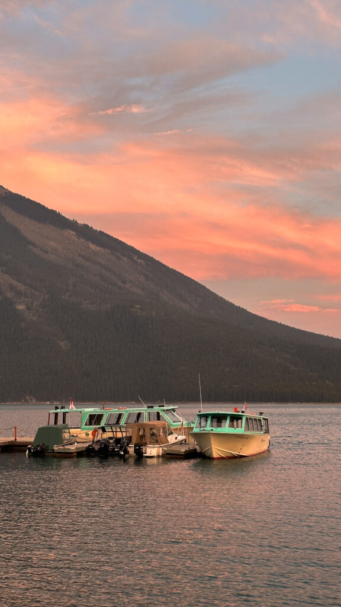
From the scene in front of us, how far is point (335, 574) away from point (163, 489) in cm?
2670

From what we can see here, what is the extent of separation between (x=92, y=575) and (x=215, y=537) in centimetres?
1034

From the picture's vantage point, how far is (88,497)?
55.6 meters

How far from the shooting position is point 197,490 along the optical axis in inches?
2317

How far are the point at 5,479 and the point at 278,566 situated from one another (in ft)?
127

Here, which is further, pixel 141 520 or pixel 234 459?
pixel 234 459

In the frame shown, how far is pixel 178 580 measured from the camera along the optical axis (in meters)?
32.6

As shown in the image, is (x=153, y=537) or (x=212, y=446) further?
(x=212, y=446)

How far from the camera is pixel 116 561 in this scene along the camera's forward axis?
1405 inches

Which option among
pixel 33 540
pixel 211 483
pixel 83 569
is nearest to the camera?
pixel 83 569

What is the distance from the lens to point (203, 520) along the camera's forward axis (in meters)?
46.2

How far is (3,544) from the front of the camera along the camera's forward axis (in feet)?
129

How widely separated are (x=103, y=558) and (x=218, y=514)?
1406 cm

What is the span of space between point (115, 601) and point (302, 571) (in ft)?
33.2

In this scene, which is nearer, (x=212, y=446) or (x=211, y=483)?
(x=211, y=483)

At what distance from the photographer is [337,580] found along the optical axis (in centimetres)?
3300

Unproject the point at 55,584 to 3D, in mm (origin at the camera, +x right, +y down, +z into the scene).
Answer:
(-5315, 13005, 31875)

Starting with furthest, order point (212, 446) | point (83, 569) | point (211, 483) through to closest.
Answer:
1. point (212, 446)
2. point (211, 483)
3. point (83, 569)

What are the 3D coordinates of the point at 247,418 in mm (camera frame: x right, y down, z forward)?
(8975, 13376, 79812)

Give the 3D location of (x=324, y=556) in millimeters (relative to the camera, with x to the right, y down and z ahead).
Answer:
(8343, 13712, 37312)

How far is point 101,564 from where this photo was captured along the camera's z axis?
35.2 meters

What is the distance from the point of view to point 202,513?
4872 centimetres

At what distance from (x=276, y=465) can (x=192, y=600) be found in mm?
51445
